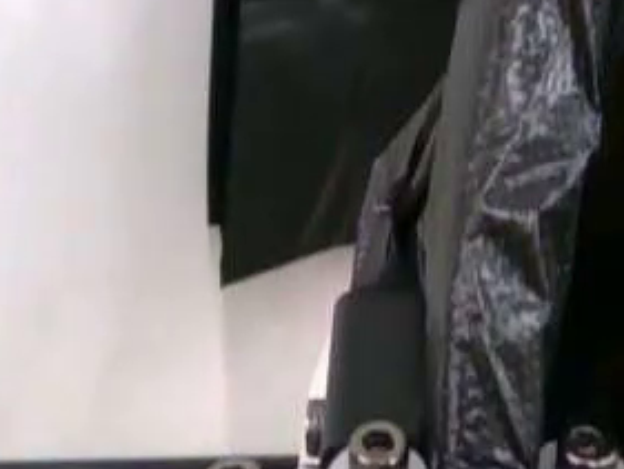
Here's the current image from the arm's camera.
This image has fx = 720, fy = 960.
Which has the larger depth value, point (256, 350) or point (465, 307)? Reply in plain English.
In this photo, of point (256, 350) and point (465, 307), the more distant one is point (256, 350).

how far point (465, 307) from point (243, 370)
Reply in plain English.
Measured in 3D, the distance from point (465, 307) to point (243, 370) is 46.0 cm.

Let me know the depth of point (5, 123). Reply in plain English.
Relative to the camera, point (5, 123) sits at a depth of 44.4 cm.

